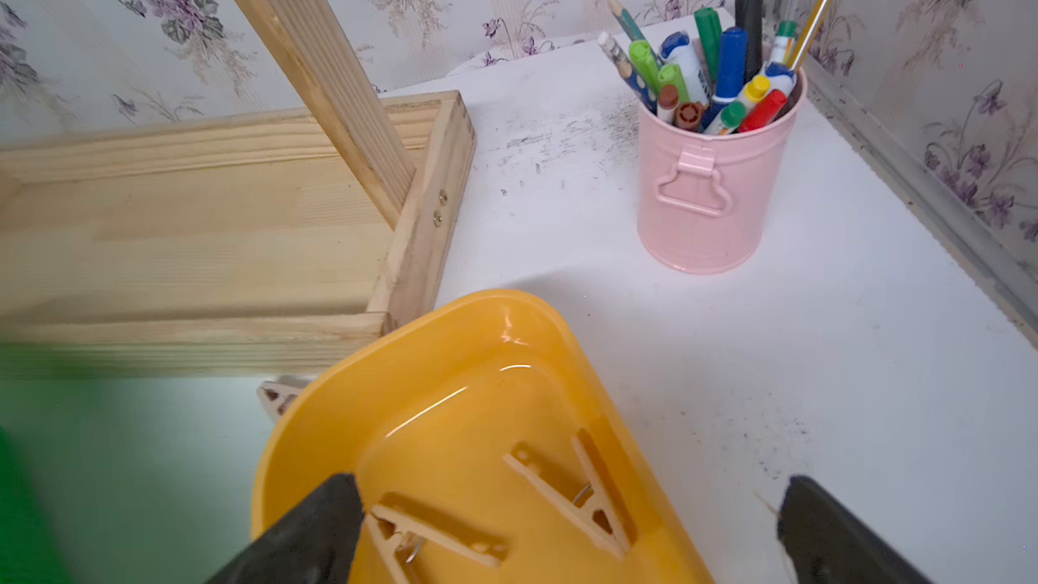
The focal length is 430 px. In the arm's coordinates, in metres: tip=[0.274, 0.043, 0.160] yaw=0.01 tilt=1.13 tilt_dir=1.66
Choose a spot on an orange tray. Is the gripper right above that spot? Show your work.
Orange tray: at (481, 380)
Where the gripper would land: (611, 564)
Error right in the image ≈ -0.078 m
Error up in the image ≈ 0.092 m
Image right, in the arm's axes = (cos(yaw), sin(yaw)) = (cos(0.01), sin(0.01)) = (1.000, 0.010)
Image up, in the arm's axes = (-sin(yaw), cos(yaw)) = (-0.010, 1.000)
Move = error right × image right + error up × image up = -0.078 × (1.000, 0.010) + 0.092 × (-0.010, 1.000) = (-0.079, 0.091) m
Goal = tip + move = (0.274, 0.043) + (-0.079, 0.091) = (0.195, 0.134) m
Distance to move = √((-0.079)² + 0.091²) = 0.121 m
Lined up (within 0.02 m)? 0.121 ≥ 0.02, so no
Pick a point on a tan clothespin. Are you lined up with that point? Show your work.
Tan clothespin: at (604, 527)
Where the gripper would land: (611, 564)
Error right in the image ≈ -0.003 m
Error up in the image ≈ 0.014 m
Image right, in the arm's axes = (cos(yaw), sin(yaw)) = (cos(0.01), sin(0.01)) = (1.000, 0.010)
Image up, in the arm's axes = (-sin(yaw), cos(yaw)) = (-0.010, 1.000)
Move = error right × image right + error up × image up = -0.003 × (1.000, 0.010) + 0.014 × (-0.010, 1.000) = (-0.003, 0.014) m
Goal = tip + move = (0.274, 0.043) + (-0.003, 0.014) = (0.271, 0.057) m
Distance to move = √((-0.003)² + 0.014²) = 0.014 m
Lined up (within 0.02 m)? 0.014 < 0.02, so yes
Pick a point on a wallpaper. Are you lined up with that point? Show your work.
Wallpaper: at (993, 36)
Where the gripper would land: (611, 564)
Error right in the image ≈ 0.306 m
Error up in the image ≈ 0.305 m
Image right, in the arm's axes = (cos(yaw), sin(yaw)) = (cos(0.01), sin(0.01)) = (1.000, 0.010)
Image up, in the arm's axes = (-sin(yaw), cos(yaw)) = (-0.010, 1.000)
Move = error right × image right + error up × image up = 0.306 × (1.000, 0.010) + 0.305 × (-0.010, 1.000) = (0.303, 0.308) m
Goal = tip + move = (0.274, 0.043) + (0.303, 0.308) = (0.577, 0.351) m
Distance to move = √(0.303² + 0.308²) = 0.432 m
Lined up (within 0.02 m)? 0.432 ≥ 0.02, so no
